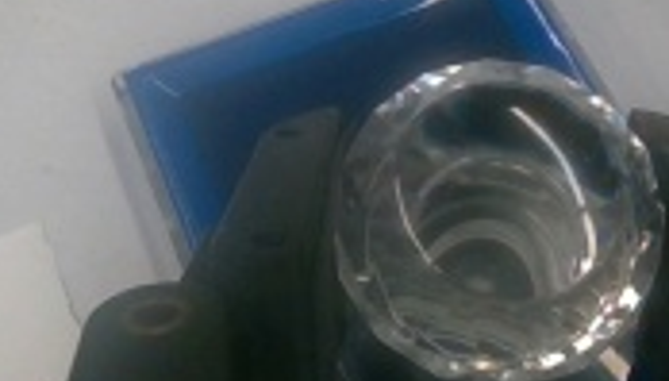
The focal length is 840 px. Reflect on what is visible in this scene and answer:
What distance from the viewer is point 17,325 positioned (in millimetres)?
163

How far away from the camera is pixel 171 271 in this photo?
0.17m

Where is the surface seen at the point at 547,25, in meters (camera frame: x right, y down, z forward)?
(0.043, -0.034, 0.165)

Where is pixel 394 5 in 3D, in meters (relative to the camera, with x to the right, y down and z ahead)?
(0.013, -0.038, 0.170)

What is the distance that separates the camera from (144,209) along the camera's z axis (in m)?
0.17

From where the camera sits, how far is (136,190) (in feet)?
0.56

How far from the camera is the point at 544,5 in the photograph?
167 millimetres

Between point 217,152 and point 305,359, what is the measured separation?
87 millimetres

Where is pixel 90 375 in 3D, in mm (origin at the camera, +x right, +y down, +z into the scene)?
(-19, 14, 67)

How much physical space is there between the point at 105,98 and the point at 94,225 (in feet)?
0.09

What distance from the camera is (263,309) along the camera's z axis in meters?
0.08

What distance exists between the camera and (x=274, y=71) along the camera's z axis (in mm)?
165

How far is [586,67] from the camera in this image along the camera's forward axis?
0.536ft

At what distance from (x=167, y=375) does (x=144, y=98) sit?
0.10 m

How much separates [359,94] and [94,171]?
56 mm

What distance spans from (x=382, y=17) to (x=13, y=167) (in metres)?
0.08

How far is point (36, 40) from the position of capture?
18.7 cm
